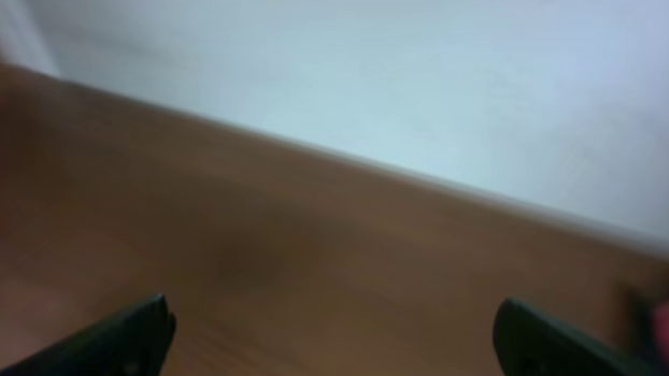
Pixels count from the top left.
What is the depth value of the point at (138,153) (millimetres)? That's 699 millimetres.
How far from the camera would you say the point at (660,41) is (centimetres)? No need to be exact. Roughly 39 centimetres from the viewpoint.
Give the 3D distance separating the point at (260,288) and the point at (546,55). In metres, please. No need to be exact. It's about 0.48 metres.
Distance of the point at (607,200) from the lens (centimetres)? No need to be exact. 52 centimetres, roughly.
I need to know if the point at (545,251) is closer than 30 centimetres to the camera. nope
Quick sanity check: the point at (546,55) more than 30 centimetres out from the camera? yep
